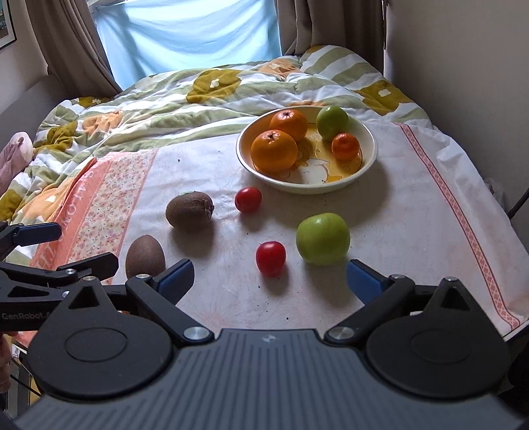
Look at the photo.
[request] If the image were spun half a turn in its own plane, would the kiwi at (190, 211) lie to the left or right of the green apple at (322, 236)?
[reply] right
[request] To stop the green apple from being pushed sideways into the kiwi, which side of the green apple should a stopper go on, left or right, as the camera sees it?
[reply] left
